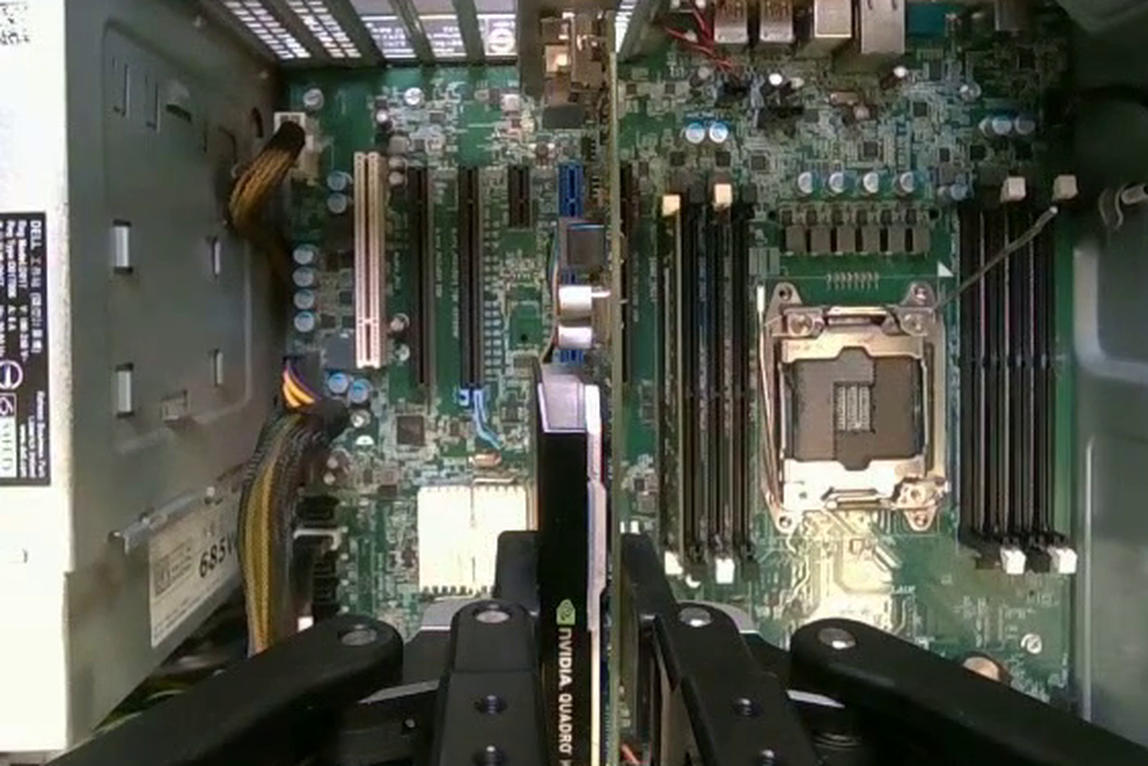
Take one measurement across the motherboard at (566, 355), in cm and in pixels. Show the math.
Actual size ~ 31.3 cm
Opposite edges: (288, 359), (1066, 350)
Size in pixels = sqrt((1066 - 288)**2 + (359 - 350)**2) = 778 px
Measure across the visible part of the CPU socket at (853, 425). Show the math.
Actual size ~ 8.1 cm
Opposite edges: (853, 308), (853, 506)
Size in pixels = 506 - 308 = 198 px
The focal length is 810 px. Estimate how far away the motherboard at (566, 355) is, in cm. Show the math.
Distance = focal length * actual size / size in pixels = 810 * 31.3 / 778 = 32.6 cm
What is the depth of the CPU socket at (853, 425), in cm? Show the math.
Distance = focal length * actual size / size in pixels = 810 * 8.1 / 198 = 33.1 cm
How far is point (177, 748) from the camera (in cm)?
8.3
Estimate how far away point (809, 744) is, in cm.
8.0
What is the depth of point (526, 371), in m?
0.332
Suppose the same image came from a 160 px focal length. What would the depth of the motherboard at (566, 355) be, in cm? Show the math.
Distance = focal length * actual size / size in pixels = 160 * 31.3 / 778 = 6.4 cm
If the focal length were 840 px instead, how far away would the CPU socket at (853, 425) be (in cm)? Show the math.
Distance = focal length * actual size / size in pixels = 840 * 8.1 / 198 = 34.4 cm
